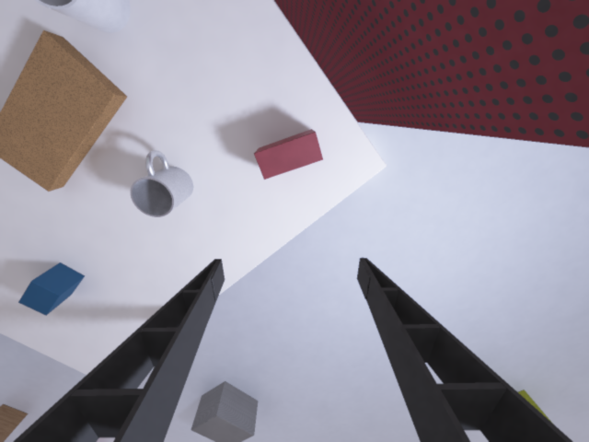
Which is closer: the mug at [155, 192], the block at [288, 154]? block
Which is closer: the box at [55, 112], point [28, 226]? box at [55, 112]
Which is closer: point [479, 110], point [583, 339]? point [479, 110]
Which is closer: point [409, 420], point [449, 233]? point [449, 233]
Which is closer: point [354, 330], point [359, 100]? point [359, 100]
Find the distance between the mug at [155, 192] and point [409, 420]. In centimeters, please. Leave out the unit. 271.1
